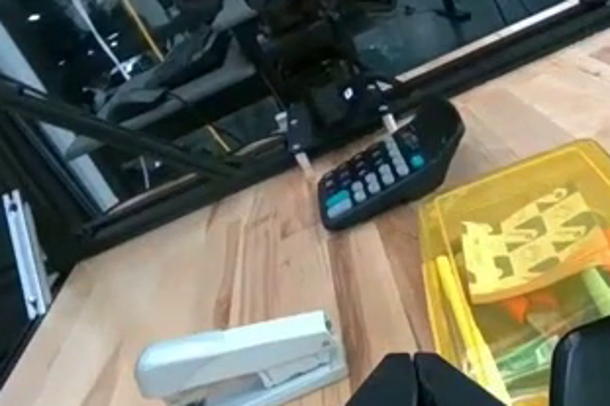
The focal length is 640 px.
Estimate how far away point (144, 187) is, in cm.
84.6
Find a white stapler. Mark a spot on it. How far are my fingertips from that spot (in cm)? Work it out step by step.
Where the fingertips would meet: pixel (419, 376), depth ≈ 10.9 cm
White stapler: pixel (224, 375), depth ≈ 36.6 cm
Ahead = object depth - fingertip depth = 36.6 - 10.9 = 25.7 cm
Right of the fingertips ≈ -8.7 cm
Down from the fingertips ≈ 4.4 cm
Distance = √(ahead² + right² + down²) = √(25.7² + (-8.7)² + 4.4²) = 27.5 cm
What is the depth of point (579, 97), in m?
0.58
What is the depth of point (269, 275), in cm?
52.2
